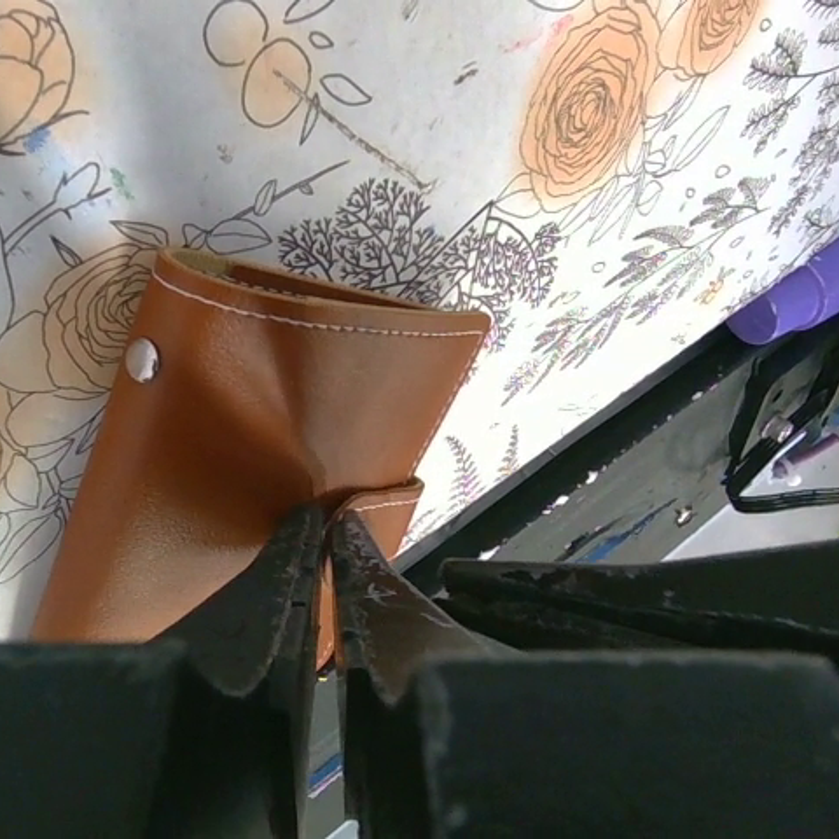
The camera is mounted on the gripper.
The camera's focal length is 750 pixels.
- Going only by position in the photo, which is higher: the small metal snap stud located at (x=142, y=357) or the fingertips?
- the small metal snap stud located at (x=142, y=357)
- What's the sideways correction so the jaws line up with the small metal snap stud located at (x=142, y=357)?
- 2.7 cm to the left
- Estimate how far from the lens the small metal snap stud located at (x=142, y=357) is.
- 11.5 cm
